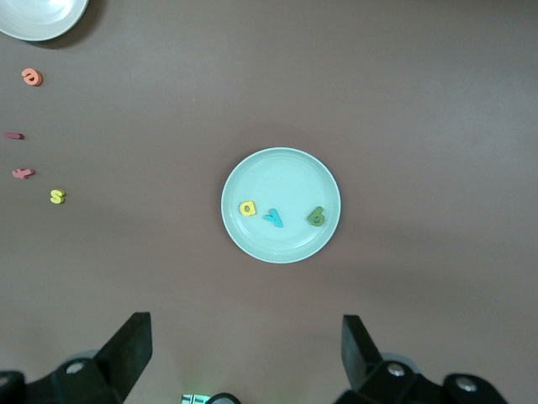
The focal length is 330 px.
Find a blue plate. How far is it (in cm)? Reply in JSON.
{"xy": [287, 183], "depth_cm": 55.1}
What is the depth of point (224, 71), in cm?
52.1
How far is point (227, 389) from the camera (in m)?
0.655
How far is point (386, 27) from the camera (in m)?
0.496
